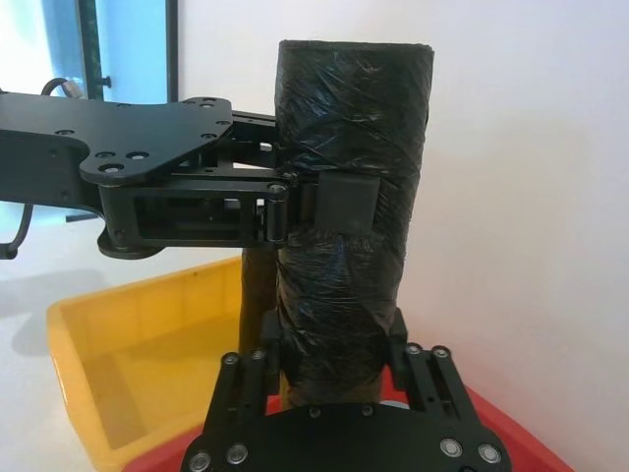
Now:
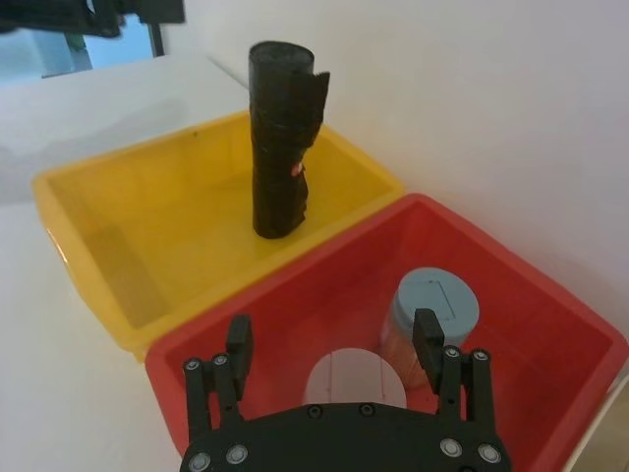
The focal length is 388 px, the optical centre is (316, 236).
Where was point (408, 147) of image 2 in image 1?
hidden
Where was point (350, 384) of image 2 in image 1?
out of view
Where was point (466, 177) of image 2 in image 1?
[429, 319]
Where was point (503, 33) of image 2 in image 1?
[444, 207]
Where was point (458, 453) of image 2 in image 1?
on the gripper
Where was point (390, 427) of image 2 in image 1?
on the gripper
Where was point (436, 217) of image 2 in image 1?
hidden
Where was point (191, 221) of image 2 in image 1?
[180, 352]
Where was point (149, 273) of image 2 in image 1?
[134, 401]
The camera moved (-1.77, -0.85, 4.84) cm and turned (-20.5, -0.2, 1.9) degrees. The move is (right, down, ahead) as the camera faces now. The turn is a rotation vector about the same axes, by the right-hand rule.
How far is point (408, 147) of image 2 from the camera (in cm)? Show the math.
In image 1: hidden, so can't triangulate
Depth by eye ≈ 38.1 cm
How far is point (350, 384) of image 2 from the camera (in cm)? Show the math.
In image 1: out of view, so can't triangulate
Depth by eye ≈ 18.9 cm
